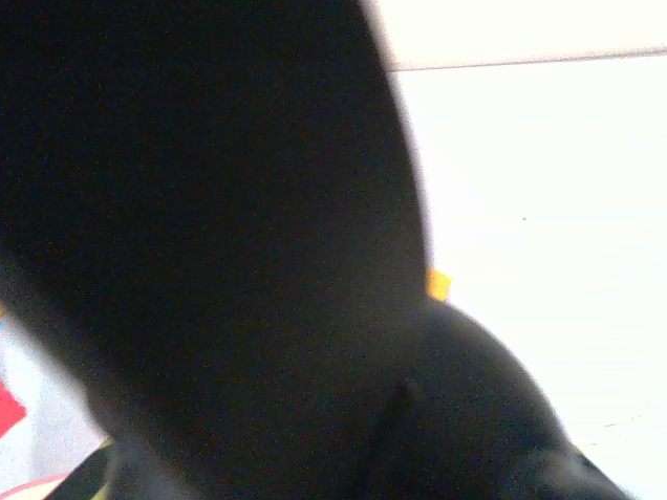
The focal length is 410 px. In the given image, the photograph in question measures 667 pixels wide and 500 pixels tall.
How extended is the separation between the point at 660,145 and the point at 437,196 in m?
0.203

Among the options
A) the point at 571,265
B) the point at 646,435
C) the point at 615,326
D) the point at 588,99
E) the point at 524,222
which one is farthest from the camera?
the point at 588,99

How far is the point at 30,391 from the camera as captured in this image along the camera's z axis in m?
0.299

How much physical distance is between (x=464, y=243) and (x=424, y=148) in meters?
0.119

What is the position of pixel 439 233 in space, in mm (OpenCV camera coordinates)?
(87, -14, 336)

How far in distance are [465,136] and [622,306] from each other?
0.671 feet

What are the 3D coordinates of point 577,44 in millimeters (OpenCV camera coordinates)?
(276, -233, 463)

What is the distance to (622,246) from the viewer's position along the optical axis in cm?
30.7

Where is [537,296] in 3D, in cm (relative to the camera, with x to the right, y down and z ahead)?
(14.5, 3.3, 29.3)

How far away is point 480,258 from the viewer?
1.041 feet

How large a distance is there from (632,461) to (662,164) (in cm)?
25.4

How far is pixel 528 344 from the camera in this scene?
0.273m

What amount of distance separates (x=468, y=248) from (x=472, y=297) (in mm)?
43

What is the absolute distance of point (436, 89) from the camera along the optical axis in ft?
1.482

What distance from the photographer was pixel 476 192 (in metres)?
0.357

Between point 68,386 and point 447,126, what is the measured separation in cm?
39.8

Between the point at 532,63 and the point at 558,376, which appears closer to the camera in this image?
the point at 558,376

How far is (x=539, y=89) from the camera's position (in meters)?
0.429

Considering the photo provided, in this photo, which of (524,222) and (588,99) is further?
(588,99)

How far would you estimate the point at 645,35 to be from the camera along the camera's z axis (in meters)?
0.452

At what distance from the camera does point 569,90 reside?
422 mm

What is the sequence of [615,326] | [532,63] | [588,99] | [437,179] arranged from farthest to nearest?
1. [532,63]
2. [588,99]
3. [437,179]
4. [615,326]

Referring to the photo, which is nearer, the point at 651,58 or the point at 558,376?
the point at 558,376
